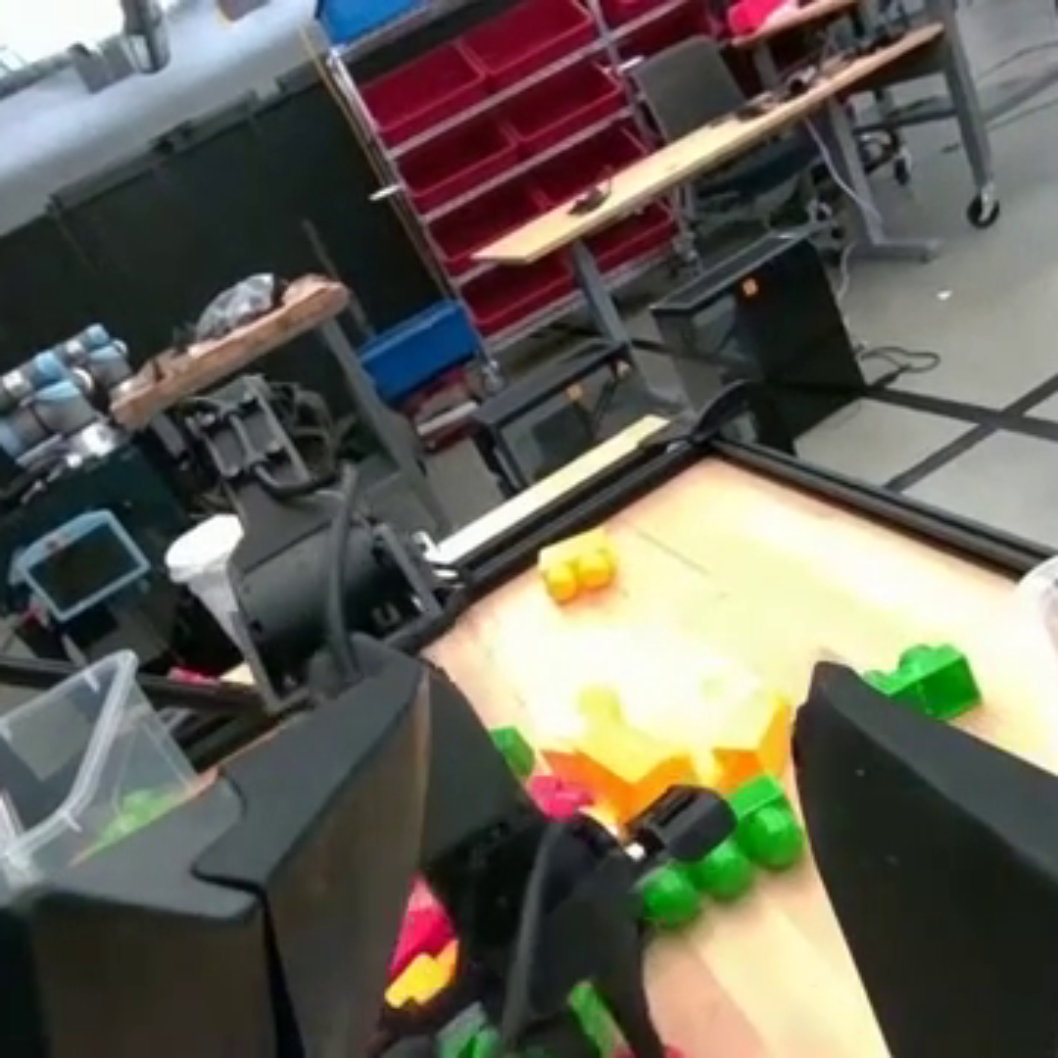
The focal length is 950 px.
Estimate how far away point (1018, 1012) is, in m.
0.066
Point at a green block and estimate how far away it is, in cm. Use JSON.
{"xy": [771, 836], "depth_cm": 49.2}
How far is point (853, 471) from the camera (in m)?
2.620
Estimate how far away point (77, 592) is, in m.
2.650
